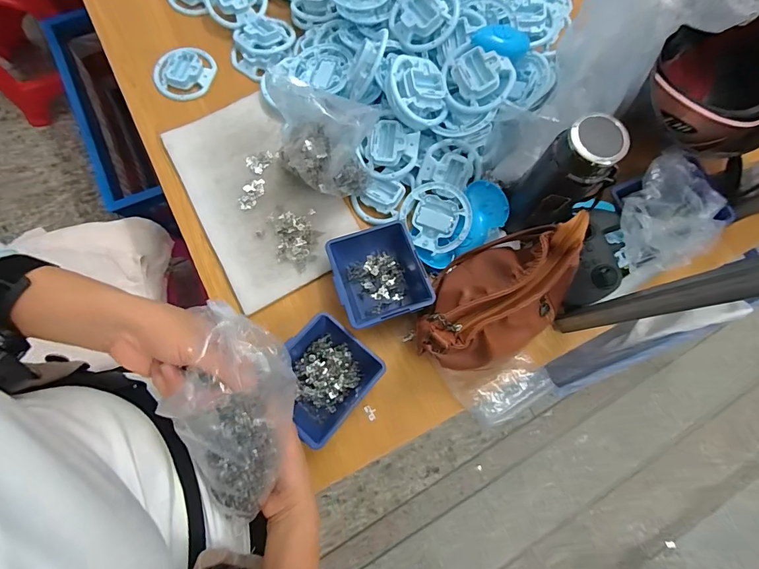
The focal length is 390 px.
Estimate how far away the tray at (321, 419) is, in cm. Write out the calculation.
Opposite edges: (371, 351), (300, 438)
Actual span: about 15.3 cm
Apparent span = sqrt((371 - 300)^2 + (438 - 351)^2) = 112 px
Depth = focal length * actual span / apparent span = 390 * 15.3 / 112 = 53.3 cm
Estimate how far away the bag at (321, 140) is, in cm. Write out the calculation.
Opposite edges: (268, 71), (363, 188)
Actual span: about 23.2 cm
Apparent span = sqrt((363 - 268)^2 + (188 - 71)^2) = 151 px
Depth = focal length * actual span / apparent span = 390 * 23.2 / 151 = 59.9 cm
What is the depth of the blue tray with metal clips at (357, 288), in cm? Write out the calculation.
Opposite edges: (364, 229), (393, 318)
Actual span: about 13.7 cm
Apparent span = sqrt((393 - 364)^2 + (318 - 229)^2) = 94 px
Depth = focal length * actual span / apparent span = 390 * 13.7 / 94 = 56.8 cm
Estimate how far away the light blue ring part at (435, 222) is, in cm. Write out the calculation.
Opposite edges: (434, 181), (434, 254)
Actual span: about 11.1 cm
Apparent span = 254 - 181 = 73 px
Depth = focal length * actual span / apparent span = 390 * 11.1 / 73 = 59.3 cm
